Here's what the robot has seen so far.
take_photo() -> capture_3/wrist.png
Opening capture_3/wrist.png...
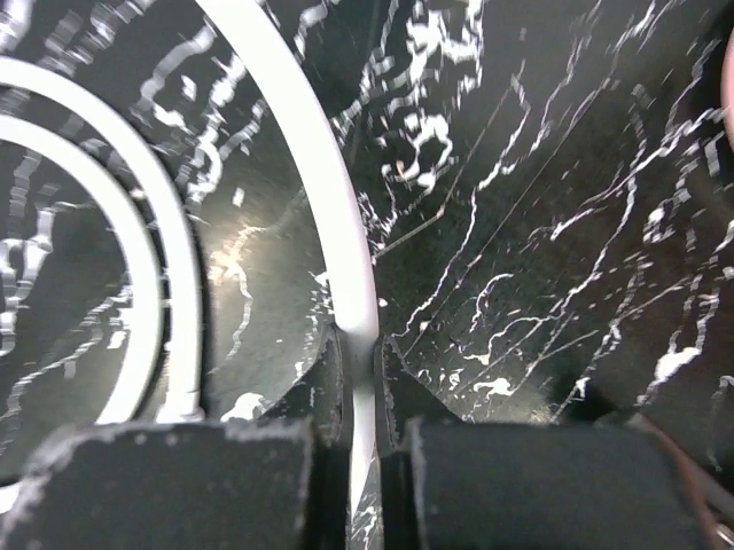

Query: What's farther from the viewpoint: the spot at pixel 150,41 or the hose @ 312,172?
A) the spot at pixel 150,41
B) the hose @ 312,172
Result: A) the spot at pixel 150,41
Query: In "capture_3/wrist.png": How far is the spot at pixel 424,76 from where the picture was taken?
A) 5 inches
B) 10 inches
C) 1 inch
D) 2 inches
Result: B) 10 inches
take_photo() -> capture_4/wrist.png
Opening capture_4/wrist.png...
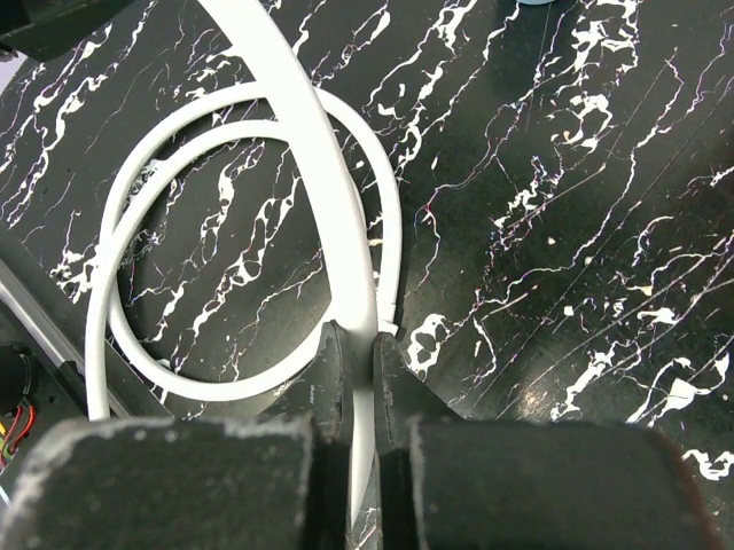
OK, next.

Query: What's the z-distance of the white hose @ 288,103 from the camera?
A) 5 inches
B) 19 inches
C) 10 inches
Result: A) 5 inches
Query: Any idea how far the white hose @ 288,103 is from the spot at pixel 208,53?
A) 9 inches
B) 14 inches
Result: B) 14 inches
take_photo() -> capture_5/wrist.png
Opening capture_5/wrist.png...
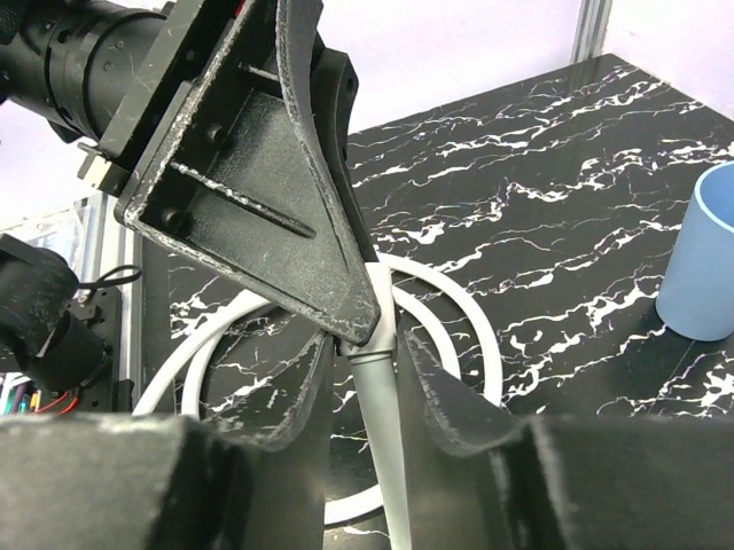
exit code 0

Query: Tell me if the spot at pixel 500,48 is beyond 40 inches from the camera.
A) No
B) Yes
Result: A) No
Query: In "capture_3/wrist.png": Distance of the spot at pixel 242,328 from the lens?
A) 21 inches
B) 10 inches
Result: B) 10 inches
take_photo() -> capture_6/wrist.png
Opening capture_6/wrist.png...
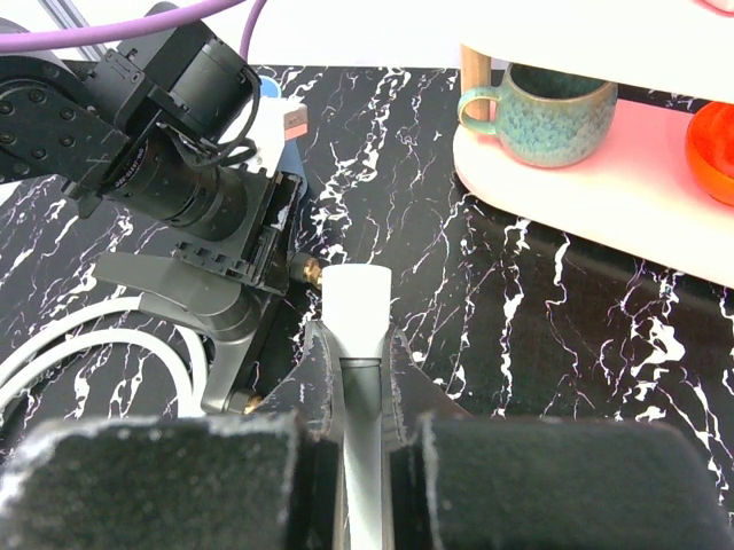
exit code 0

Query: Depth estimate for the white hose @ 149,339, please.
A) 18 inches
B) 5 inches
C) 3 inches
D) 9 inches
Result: A) 18 inches
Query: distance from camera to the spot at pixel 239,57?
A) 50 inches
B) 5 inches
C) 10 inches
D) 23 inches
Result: C) 10 inches
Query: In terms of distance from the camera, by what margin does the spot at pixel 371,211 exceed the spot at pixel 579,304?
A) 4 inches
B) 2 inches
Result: A) 4 inches
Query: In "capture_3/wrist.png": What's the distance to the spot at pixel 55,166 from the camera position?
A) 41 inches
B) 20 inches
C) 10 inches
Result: C) 10 inches
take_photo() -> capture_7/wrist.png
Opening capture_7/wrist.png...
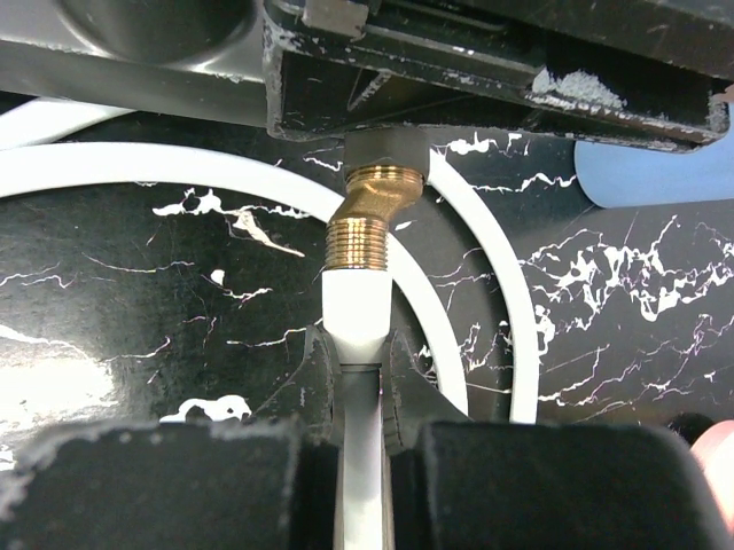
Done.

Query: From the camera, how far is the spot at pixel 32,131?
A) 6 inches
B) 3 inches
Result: A) 6 inches
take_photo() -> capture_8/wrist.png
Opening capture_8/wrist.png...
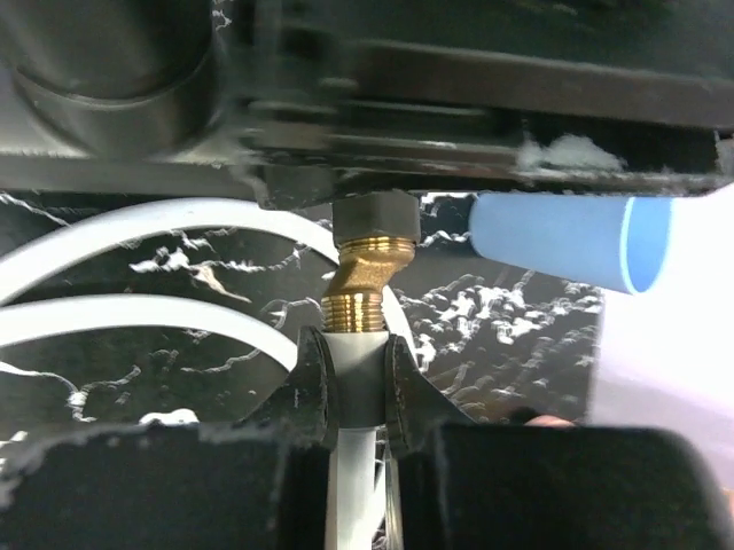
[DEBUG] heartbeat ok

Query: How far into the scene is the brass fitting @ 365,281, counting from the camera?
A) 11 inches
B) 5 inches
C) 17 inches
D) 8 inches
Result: B) 5 inches
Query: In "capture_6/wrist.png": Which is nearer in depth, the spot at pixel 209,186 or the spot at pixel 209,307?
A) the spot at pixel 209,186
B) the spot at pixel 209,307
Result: A) the spot at pixel 209,186
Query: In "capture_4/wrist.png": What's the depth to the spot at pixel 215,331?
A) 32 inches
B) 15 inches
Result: B) 15 inches
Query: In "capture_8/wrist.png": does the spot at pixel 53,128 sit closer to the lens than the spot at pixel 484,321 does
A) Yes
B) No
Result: A) Yes
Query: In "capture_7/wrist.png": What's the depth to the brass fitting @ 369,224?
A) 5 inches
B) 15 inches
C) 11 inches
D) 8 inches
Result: A) 5 inches
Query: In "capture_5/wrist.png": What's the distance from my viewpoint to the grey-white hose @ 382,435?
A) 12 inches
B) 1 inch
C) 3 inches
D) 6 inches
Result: D) 6 inches
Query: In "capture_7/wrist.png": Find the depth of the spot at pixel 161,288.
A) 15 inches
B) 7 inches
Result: B) 7 inches
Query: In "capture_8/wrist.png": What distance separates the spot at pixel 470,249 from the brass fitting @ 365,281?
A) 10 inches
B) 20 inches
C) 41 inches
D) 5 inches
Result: A) 10 inches
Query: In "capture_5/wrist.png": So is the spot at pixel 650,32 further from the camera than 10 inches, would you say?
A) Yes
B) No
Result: A) Yes
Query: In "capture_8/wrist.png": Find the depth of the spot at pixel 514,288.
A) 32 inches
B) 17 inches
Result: B) 17 inches
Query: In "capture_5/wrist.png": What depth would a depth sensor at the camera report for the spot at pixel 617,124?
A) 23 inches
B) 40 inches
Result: A) 23 inches
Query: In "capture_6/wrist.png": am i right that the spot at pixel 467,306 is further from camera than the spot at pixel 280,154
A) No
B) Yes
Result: B) Yes
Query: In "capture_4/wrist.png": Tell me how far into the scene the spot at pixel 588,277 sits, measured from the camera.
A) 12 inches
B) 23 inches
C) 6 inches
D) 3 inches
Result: A) 12 inches
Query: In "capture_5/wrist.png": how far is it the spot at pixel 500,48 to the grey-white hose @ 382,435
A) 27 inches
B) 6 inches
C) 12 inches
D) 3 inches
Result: A) 27 inches
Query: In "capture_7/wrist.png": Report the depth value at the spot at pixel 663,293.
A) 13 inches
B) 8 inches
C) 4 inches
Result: A) 13 inches
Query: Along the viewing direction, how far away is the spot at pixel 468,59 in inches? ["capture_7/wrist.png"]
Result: 3 inches
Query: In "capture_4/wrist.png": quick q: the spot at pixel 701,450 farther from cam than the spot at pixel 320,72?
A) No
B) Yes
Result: A) No
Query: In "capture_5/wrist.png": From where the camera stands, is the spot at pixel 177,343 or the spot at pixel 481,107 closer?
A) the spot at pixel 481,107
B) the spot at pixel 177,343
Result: B) the spot at pixel 177,343
